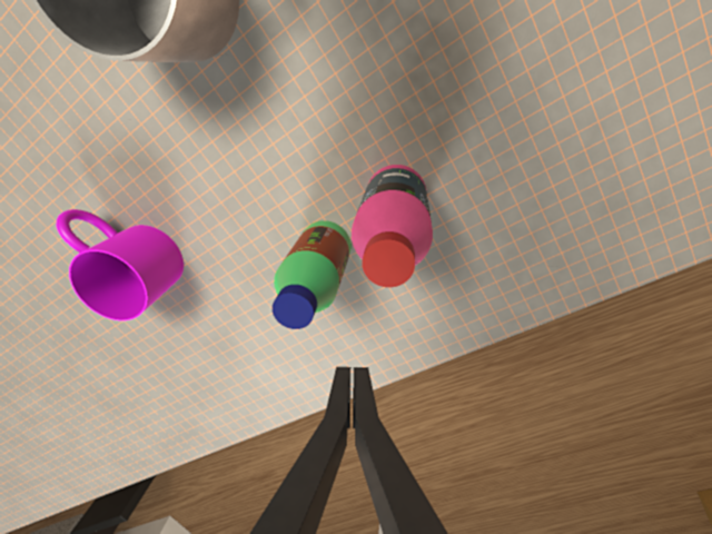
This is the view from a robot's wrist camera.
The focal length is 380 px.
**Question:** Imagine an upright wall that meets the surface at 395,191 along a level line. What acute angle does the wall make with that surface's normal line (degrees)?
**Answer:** 89 degrees

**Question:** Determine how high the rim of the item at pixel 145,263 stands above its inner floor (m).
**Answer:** 0.063 m

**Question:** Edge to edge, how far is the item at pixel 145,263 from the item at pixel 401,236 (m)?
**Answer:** 0.202 m

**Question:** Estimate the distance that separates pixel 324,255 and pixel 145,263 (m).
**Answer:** 0.174 m

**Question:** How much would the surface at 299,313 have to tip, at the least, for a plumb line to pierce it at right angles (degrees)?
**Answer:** 0 degrees

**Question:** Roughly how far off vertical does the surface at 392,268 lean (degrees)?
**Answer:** 90 degrees

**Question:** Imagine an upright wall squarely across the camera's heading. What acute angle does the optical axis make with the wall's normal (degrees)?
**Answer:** 63 degrees

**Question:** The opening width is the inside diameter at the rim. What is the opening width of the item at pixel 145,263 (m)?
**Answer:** 0.071 m

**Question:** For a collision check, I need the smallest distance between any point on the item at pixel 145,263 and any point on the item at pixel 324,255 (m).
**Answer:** 0.128 m

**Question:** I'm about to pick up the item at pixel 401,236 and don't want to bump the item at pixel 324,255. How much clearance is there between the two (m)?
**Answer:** 0.032 m

